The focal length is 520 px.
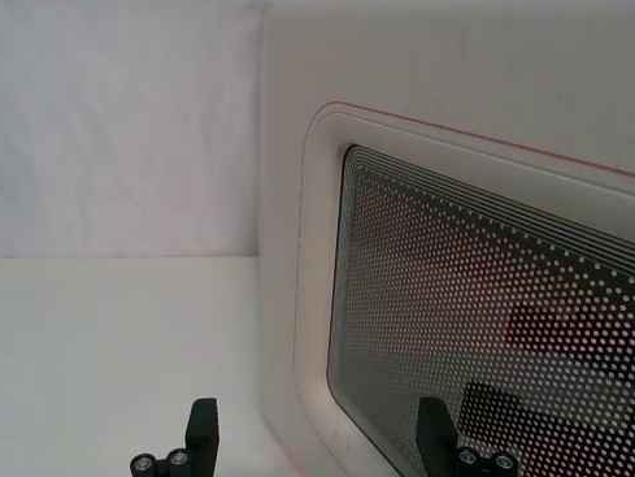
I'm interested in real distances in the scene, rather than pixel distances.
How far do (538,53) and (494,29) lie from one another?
15 millimetres

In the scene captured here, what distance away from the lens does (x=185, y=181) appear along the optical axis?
1.777 feet

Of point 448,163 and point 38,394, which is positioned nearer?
point 448,163

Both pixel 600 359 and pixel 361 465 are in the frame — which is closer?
pixel 600 359

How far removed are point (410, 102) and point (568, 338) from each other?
8.3 centimetres

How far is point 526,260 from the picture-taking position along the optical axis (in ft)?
0.487

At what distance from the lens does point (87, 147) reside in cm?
51.0

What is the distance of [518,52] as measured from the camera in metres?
0.130

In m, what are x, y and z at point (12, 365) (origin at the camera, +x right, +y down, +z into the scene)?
(-0.231, 0.097, 0.376)

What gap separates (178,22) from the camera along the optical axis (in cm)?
47.6

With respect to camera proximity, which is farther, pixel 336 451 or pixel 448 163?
pixel 336 451

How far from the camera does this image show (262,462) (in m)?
0.307

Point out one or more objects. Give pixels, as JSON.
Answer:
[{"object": "dotted window", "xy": [520, 316]}]

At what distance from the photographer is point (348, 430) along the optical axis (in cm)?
24.9

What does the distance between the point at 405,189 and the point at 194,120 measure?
14.94 inches

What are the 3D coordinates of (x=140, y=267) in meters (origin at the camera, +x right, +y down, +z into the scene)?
(-0.188, 0.030, 0.540)

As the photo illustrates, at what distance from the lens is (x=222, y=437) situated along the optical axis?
0.324 meters

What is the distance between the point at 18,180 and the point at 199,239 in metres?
0.194
